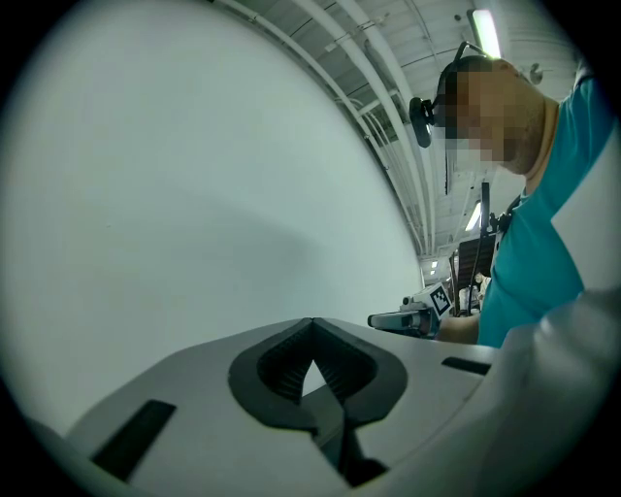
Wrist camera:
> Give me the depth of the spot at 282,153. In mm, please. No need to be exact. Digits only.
275
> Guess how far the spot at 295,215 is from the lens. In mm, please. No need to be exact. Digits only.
269
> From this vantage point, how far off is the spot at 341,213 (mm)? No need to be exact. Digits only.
419
